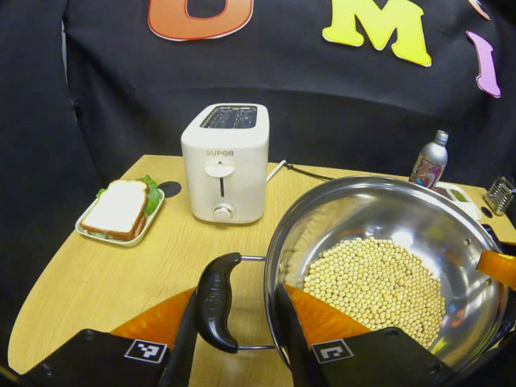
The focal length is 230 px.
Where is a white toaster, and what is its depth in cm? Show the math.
Location: (227, 133)
Edge pixels: (184, 163), (267, 163)
Span in pixels = 267 − 184 = 83 px
Physical span ≈ 10.9 cm
Depth = focal length × physical span ÷ span in pixels = 230 × 10.9 ÷ 83 = 30.2 cm
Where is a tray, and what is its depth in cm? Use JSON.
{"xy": [85, 233], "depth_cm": 29.4}
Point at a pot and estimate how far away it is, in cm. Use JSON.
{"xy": [363, 206], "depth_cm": 22.9}
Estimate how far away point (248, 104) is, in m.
0.431
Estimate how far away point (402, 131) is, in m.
0.523
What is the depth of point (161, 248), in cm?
30.7
